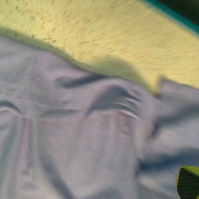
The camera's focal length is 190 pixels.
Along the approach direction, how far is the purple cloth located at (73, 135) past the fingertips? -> The purple cloth located at (73, 135): 12.9 cm.
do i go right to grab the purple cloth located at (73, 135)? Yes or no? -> no
